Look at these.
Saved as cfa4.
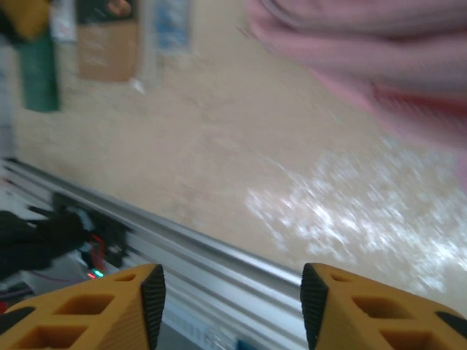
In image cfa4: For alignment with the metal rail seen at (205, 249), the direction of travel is left.
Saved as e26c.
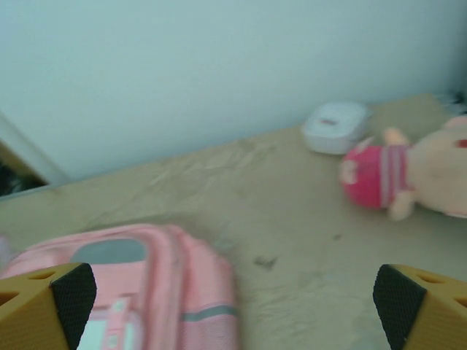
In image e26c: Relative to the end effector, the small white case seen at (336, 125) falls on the right.
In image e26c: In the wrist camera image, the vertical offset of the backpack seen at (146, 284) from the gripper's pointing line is 16.6 cm down.
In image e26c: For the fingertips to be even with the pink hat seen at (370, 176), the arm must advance 23.9 cm.
